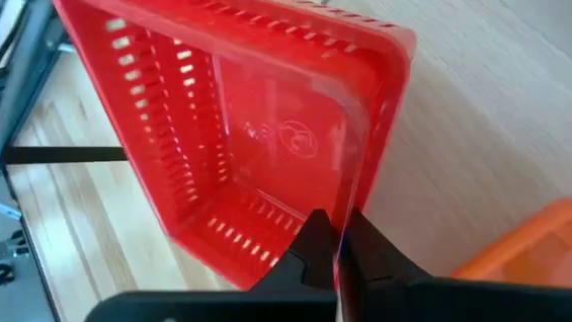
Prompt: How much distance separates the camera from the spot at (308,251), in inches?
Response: 2.9 inches

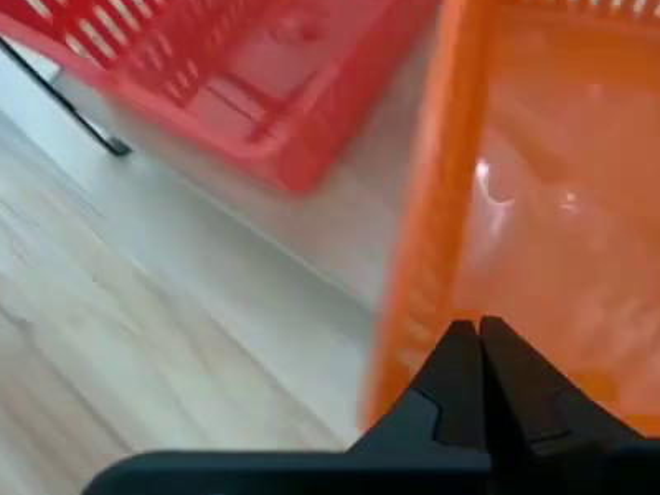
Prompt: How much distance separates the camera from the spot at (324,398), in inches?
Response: 8.2 inches

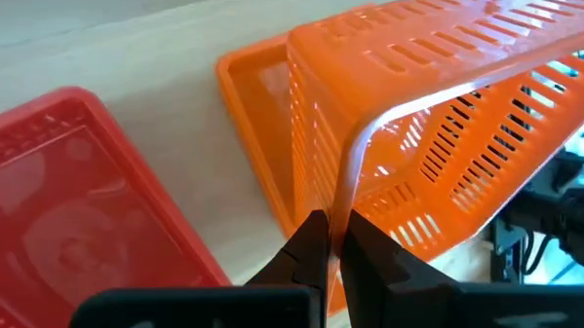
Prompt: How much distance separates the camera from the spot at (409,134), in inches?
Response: 8.2 inches

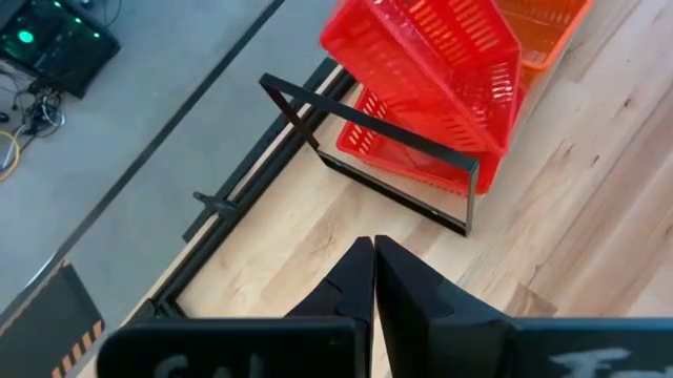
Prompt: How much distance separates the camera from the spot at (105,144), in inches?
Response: 78.4 inches

